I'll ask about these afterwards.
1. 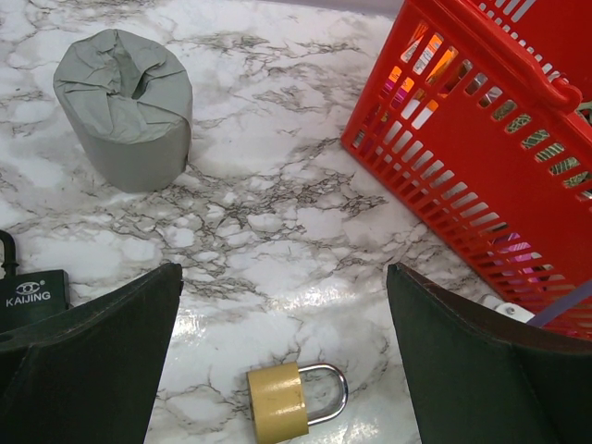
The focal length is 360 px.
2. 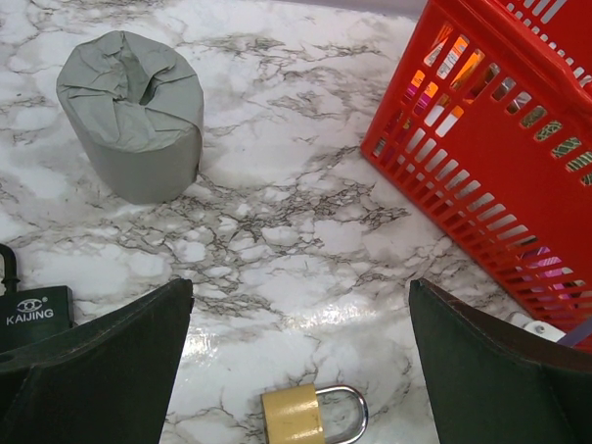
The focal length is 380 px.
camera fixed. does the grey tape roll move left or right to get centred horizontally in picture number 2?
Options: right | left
right
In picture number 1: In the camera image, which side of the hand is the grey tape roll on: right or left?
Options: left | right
left
